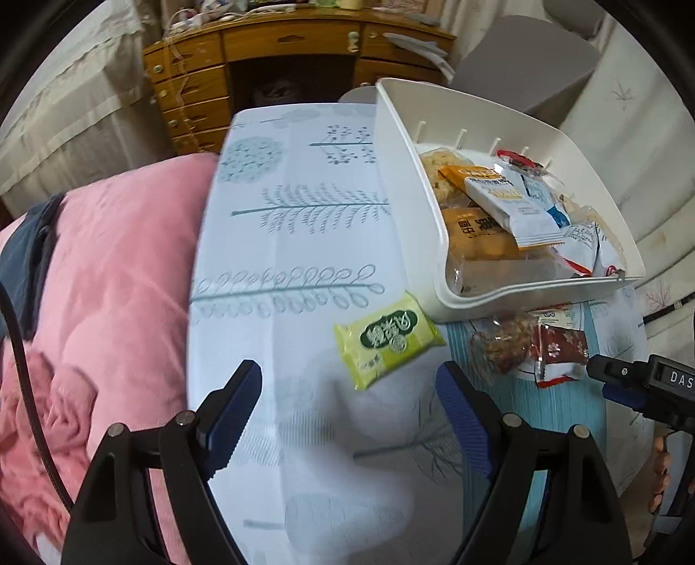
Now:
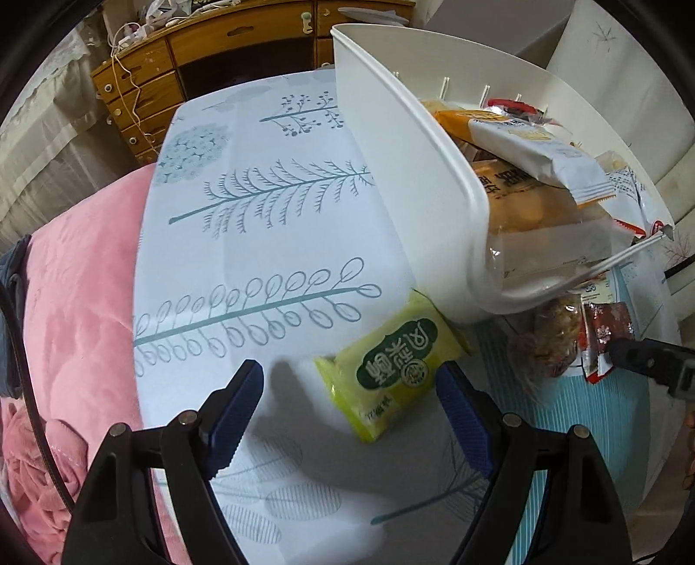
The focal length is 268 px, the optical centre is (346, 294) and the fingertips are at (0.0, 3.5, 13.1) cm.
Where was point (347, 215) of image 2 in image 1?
[368, 234]
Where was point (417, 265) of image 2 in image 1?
[410, 276]
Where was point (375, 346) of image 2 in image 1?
[375, 321]
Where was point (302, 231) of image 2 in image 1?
[335, 240]
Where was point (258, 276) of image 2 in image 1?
[300, 266]
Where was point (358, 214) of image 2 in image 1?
[376, 234]
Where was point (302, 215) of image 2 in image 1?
[336, 228]
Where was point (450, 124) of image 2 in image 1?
[453, 178]
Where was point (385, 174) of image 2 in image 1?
[398, 208]
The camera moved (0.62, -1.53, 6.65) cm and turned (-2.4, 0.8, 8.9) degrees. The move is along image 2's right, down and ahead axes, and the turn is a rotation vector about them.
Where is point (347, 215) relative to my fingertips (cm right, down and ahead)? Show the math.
Match in image 1: (368, 234)
Lens distortion: small
Corrected for the turn = (368, 234) rotated by (2.4, -0.8, -8.9) degrees = (354, 220)
Parallax in x = 354 − 347 = 7 px, too small to triangulate
Depth ≈ 16.6 cm
Right of the camera ≈ 0.0 cm
Down from the camera ≈ -5.1 cm
From the fingertips = (right, down, depth) − fingertips = (0.0, -5.1, 16.6) − (0.0, 3.5, 13.1) = (0.0, -8.6, 3.5) cm
Between the fingers? no
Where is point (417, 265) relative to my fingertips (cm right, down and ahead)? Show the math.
Match in image 1: (410, 276)
Lens distortion: small
Corrected for the turn = (410, 276) rotated by (2.4, -0.8, -8.9) degrees = (402, 255)
Parallax in x = 402 − 417 = -15 px
Pixels from centre = 402 − 346 = 56 px
Depth = (focal length × move right − pixels from centre × move ahead) / parallax = (268 × 0.62 − 56 × 6.65) / (-15) = (166.16 − 372.4) / (-15) = -206.24 / (-15) = 13.7 cm
Right of the camera = (x − centre x) × depth / focal length = (417 − 346) × 13.7 / 268 = 3.6 cm
Down from the camera = (y − centre y) × depth / focal length = (265 − 294) × 13.7 / 268 = -1.5 cm
From the fingertips = (right, down, depth) − fingertips = (3.6, -1.5, 13.7) − (0.0, 3.5, 13.1) = (3.6, -5.0, 0.6) cm
Between the fingers? no
